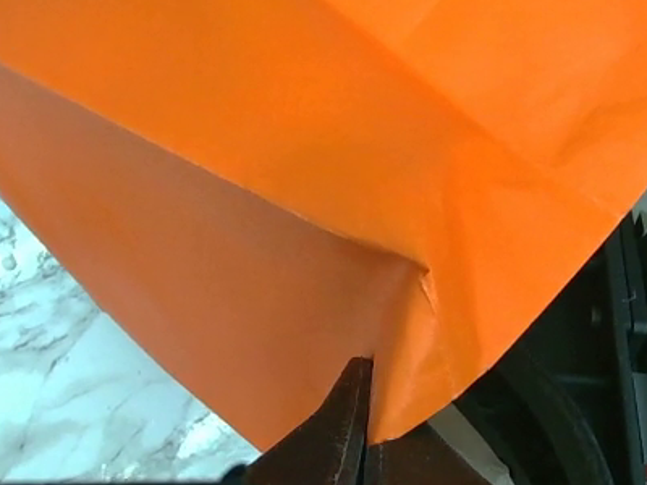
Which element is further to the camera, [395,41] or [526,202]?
[395,41]

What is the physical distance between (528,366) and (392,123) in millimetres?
73

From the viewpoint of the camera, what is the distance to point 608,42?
15.1cm

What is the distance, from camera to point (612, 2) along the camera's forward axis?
0.158m

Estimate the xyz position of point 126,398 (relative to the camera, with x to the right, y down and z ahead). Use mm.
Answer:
(-122, 98, 408)

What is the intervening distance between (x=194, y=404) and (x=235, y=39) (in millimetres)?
300

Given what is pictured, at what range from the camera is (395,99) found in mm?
147

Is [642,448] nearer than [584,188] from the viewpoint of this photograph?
No

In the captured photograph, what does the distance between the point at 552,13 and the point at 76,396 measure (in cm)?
35.6

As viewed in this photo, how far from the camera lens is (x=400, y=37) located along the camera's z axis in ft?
0.521

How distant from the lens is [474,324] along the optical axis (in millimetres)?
108

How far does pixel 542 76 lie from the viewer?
0.482 ft

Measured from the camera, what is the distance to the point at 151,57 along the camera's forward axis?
171mm

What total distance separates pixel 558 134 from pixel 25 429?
37.7 cm

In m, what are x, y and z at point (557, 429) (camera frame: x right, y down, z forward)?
(0.060, 0.048, 0.154)

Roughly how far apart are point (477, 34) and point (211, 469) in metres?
0.348

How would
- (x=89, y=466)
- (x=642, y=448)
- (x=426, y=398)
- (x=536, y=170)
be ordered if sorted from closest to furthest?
(x=426, y=398) < (x=536, y=170) < (x=642, y=448) < (x=89, y=466)

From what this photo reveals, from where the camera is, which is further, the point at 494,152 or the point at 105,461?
the point at 105,461

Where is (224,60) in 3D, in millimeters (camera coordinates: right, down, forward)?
(-24, -45, 164)

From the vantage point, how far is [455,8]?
16.4cm

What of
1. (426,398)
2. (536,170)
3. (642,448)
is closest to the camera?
(426,398)

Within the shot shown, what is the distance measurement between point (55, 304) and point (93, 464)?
0.103 metres

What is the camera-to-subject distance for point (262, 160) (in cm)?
14.4
